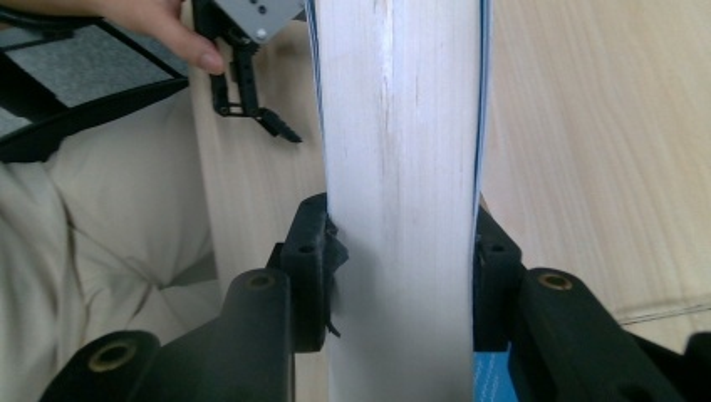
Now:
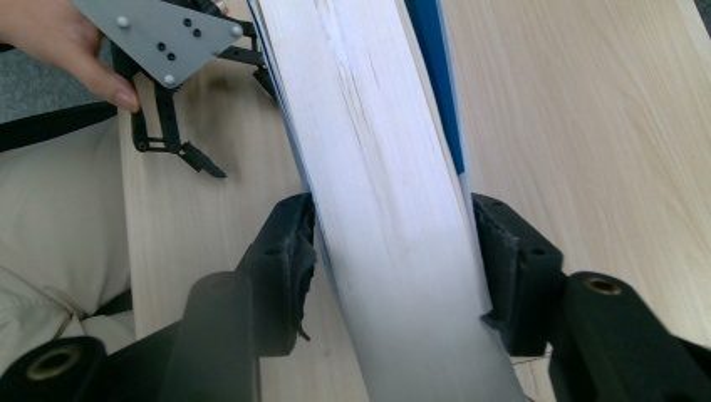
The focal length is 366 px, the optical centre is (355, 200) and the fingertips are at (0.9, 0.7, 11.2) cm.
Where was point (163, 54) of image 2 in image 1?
[254, 7]
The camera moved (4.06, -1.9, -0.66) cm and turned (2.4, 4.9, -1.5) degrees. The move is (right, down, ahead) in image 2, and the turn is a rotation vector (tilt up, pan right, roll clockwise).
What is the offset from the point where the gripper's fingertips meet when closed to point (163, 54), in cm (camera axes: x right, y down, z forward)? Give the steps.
Same point in image 1: (254, 7)
Lens distortion: small
Without the rotation = (254, 7) rotated by (-2.4, -4.9, 1.5) degrees = (227, 18)
Shift in x = 227 - 163 = 64 px
Pixels from centre = 227 - 355 = -128 px
Depth = (focal length · move right - pixels from centre · move ahead) / shift = (366 · 4.06 - (-128) · (-0.66)) / 64 = (1485.96 - 84.48) / 64 = 1401.48 / 64 = 21.9 cm
Right of the camera = (x - centre x) · depth / focal length = (163 - 355) · 21.9 / 366 = -11.5 cm
Down from the camera = (y - centre y) · depth / focal length = (54 - 200) · 21.9 / 366 = -8.7 cm
From the fingertips = (right, down, depth) - fingertips = (-11.5, -8.7, 21.9) - (0.9, 0.7, 11.2) = (-12.4, -9.4, 10.7) cm
Between the fingers? no
